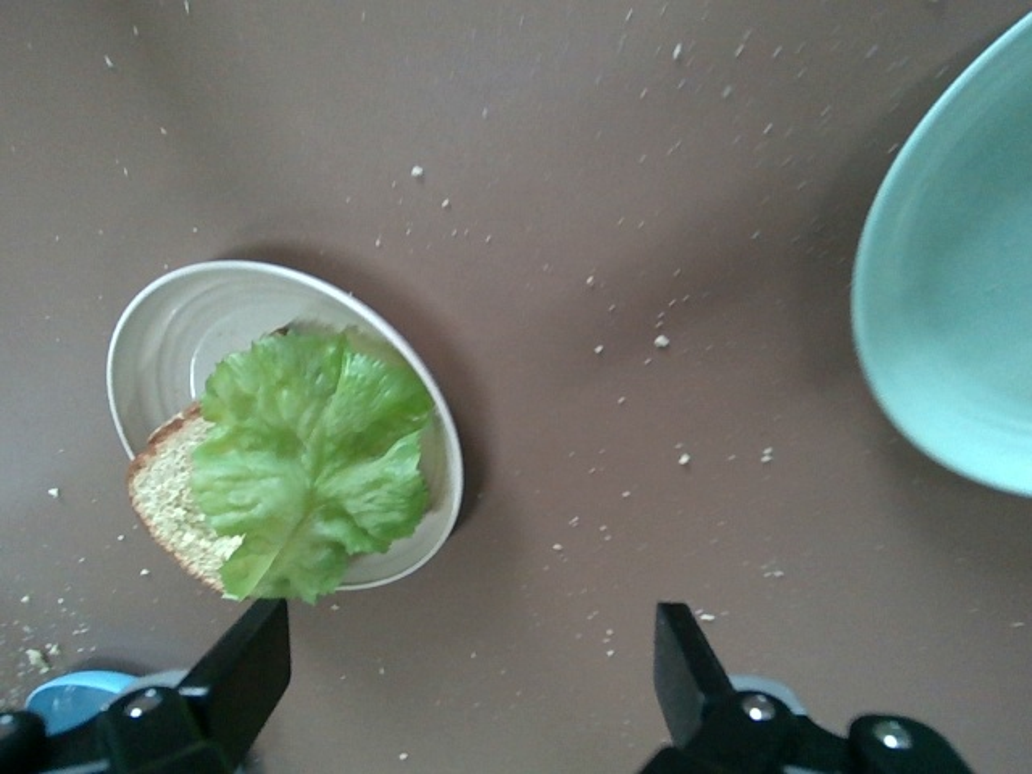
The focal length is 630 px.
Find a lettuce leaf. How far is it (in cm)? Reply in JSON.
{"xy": [307, 463], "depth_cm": 29.5}
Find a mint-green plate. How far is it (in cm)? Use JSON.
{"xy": [944, 258], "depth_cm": 23.4}
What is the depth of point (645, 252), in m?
0.266
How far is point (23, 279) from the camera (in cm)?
34.4
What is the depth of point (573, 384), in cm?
30.3
